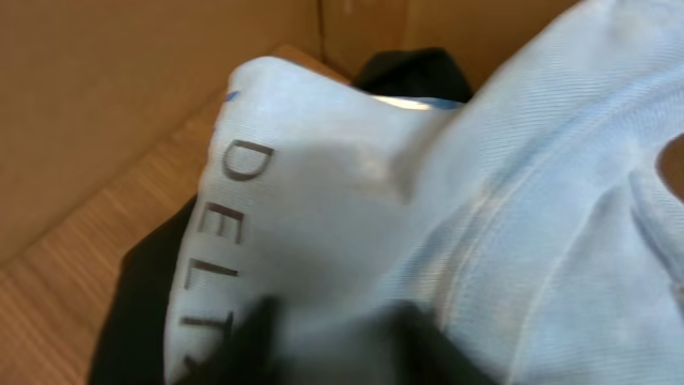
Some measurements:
Before approaching the black garment at (414, 74), how far must I move horizontally and vertically to be lined up? Answer in cm. No need to be exact. Positive means right and down.
+3, -5
how much further does the gripper need to advance to be level with the black garment at (414, 74)
Answer in cm. No need to be exact.
10
